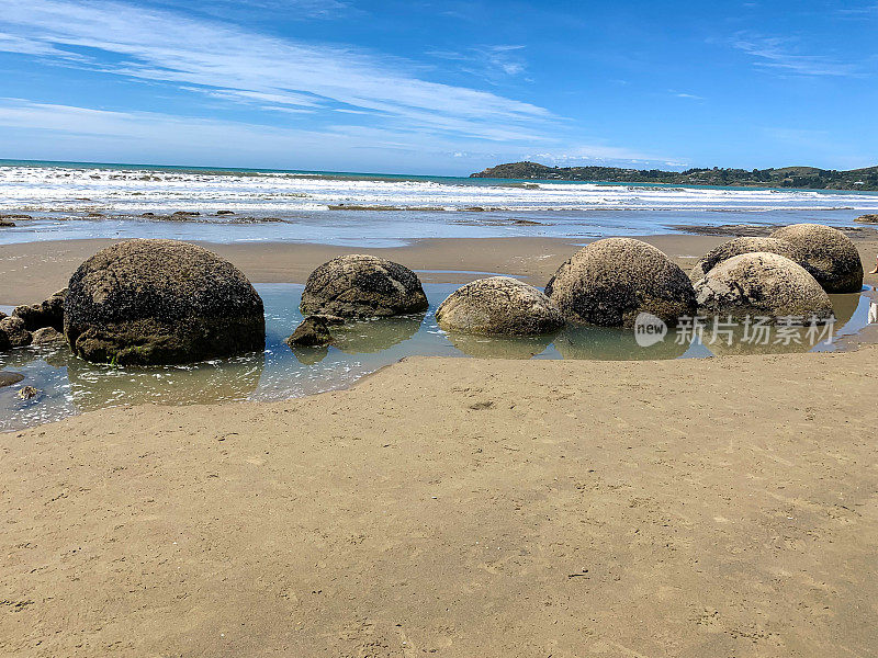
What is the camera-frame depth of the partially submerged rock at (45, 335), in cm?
707.4
